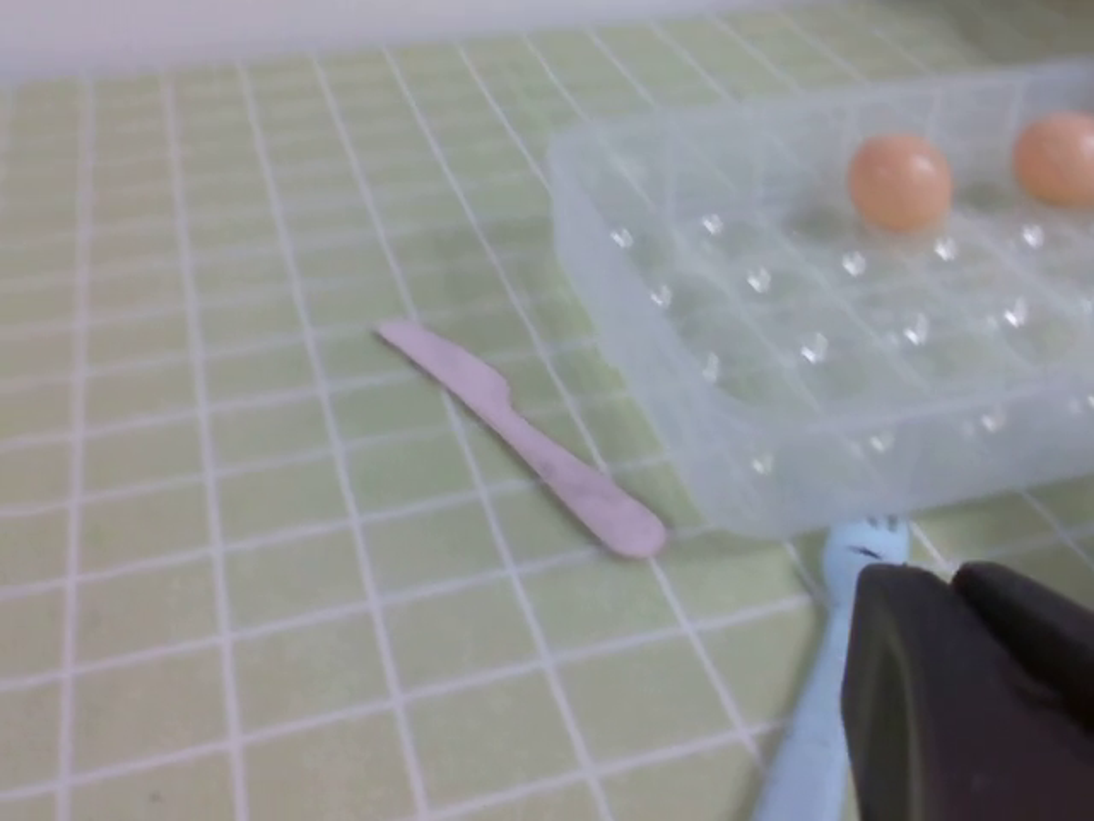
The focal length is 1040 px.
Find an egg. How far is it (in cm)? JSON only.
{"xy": [898, 175], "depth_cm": 50.5}
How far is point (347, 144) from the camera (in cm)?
61.5
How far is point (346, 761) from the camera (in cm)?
30.2
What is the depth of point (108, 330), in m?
0.471
